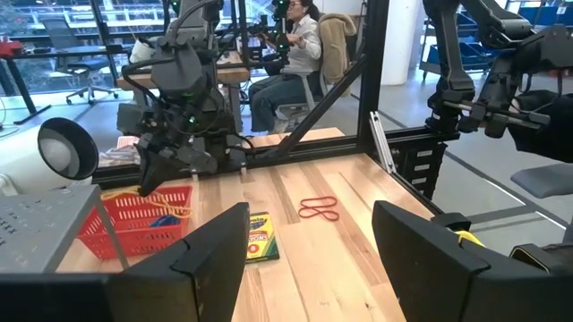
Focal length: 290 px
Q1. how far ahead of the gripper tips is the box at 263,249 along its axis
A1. 26.9 centimetres

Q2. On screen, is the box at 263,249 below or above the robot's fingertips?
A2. below

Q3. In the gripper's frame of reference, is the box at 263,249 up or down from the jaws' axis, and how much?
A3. 21.4 centimetres down

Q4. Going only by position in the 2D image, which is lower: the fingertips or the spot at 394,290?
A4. the spot at 394,290

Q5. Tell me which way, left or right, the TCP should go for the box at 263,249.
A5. left

